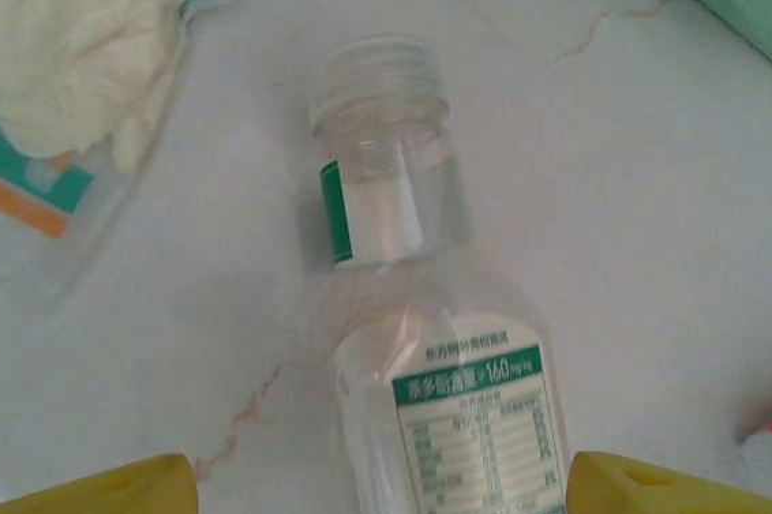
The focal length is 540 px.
After mirroring the image left-to-right, which would appear higher, the green label located at column 442, row 406 or the small tissue packet located at column 30, row 92?
the small tissue packet
If I'm looking into the lens and want the green label located at column 442, row 406 moved next to the small tissue packet located at column 30, row 92, do I move it to my right or left?
right
Of the green label located at column 442, row 406 and the small tissue packet located at column 30, row 92, how many sit further right in the photo than the small tissue packet located at column 30, row 92: one or none?
one
